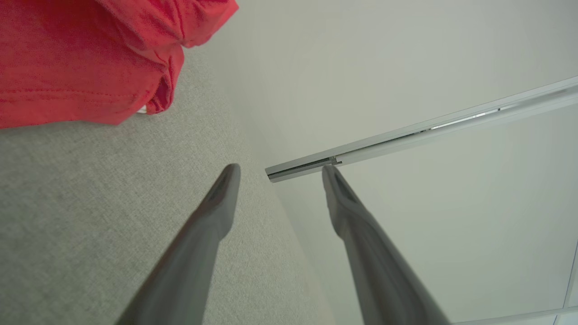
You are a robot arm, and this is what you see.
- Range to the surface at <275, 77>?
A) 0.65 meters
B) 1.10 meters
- A)
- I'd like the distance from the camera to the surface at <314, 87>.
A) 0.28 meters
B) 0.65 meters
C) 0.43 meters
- B)
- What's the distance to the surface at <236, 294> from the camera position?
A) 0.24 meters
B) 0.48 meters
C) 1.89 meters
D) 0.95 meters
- A)
